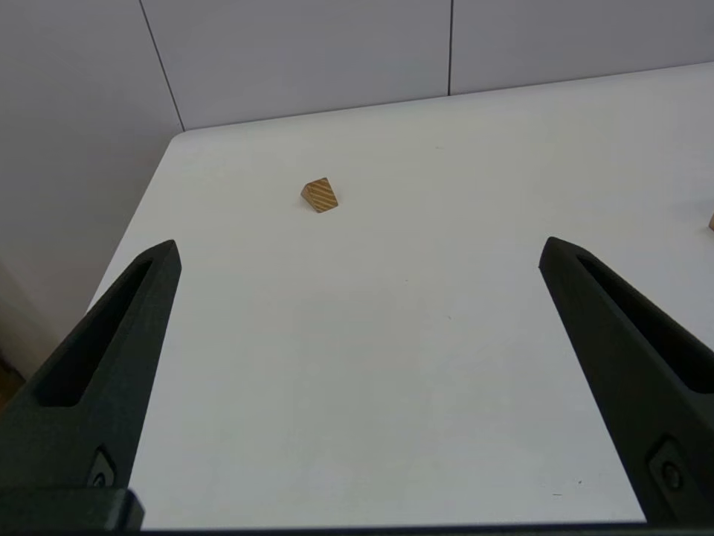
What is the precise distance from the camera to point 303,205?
525 millimetres

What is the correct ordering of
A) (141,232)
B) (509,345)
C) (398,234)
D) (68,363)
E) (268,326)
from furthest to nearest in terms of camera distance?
(141,232) → (398,234) → (268,326) → (509,345) → (68,363)

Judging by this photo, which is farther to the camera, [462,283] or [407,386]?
[462,283]

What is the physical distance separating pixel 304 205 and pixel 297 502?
1.048 feet

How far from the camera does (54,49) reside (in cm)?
61.1

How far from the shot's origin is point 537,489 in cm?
28.2

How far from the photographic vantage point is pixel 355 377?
0.351m

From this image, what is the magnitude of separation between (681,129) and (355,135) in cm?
38.8

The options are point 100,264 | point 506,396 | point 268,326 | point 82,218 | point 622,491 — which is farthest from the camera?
point 100,264

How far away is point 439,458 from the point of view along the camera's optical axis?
30.1 centimetres

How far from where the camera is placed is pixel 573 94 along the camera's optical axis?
0.676 meters

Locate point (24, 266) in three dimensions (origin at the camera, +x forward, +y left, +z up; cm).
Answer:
(84.2, 60.9, 0.3)

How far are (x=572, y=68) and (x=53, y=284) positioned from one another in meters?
0.953

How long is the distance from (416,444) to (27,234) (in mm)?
797

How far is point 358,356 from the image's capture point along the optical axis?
1.200ft

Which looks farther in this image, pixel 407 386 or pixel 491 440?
pixel 407 386

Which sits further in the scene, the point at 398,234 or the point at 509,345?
the point at 398,234

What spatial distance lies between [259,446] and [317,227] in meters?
0.242

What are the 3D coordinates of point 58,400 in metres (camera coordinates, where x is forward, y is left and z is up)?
(0.075, 0.048, -0.021)

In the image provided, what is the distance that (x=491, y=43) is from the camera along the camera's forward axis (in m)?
0.667

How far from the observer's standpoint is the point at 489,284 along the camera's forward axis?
41.3 centimetres

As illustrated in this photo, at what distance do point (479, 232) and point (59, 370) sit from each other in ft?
1.399

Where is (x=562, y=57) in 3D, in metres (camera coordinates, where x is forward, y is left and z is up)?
(0.690, -0.288, 0.295)
